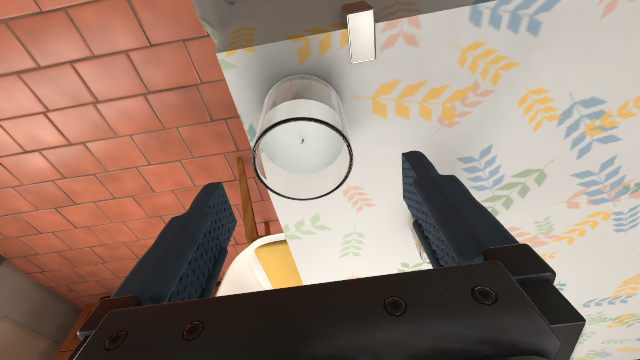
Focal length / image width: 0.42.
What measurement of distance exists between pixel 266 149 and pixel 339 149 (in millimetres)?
66

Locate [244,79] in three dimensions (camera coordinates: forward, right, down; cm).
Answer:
(26.5, -7.1, -9.5)

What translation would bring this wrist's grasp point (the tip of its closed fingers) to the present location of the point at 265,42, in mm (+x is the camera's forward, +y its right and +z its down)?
(95, -45, -127)

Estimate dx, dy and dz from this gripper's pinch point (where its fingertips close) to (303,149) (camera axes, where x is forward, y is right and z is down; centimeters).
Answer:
(10.2, -1.2, -3.3)

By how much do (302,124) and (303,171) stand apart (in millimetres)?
49

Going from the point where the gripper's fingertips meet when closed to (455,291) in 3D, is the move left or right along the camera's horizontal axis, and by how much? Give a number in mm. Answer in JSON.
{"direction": "right", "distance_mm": 31}

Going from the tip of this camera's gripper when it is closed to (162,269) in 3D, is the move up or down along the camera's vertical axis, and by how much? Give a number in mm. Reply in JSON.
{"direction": "down", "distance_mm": 25}

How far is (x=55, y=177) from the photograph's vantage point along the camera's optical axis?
4.099 feet

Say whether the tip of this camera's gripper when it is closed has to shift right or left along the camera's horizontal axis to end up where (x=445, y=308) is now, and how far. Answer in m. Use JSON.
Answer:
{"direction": "right", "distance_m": 0.028}

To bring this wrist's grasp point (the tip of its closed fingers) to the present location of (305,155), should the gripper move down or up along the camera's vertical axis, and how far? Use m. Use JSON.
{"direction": "up", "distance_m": 0.028}

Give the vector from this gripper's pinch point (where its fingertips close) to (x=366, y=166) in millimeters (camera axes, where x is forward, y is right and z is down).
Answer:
(185, 59, -21)

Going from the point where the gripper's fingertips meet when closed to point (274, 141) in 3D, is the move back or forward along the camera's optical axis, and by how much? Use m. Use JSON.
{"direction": "forward", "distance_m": 0.095}

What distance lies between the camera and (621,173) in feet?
1.197

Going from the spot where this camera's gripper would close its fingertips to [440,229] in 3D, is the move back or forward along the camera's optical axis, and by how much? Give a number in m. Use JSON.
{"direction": "back", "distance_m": 0.061}

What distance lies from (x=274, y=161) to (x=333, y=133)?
0.199ft

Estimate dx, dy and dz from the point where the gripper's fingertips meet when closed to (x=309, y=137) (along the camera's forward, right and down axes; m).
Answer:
(0.095, -0.006, -0.043)

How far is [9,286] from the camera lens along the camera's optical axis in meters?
1.601

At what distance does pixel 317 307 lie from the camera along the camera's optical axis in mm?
60

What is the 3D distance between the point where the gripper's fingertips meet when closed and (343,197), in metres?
0.219

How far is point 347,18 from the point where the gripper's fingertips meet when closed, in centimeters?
16.5
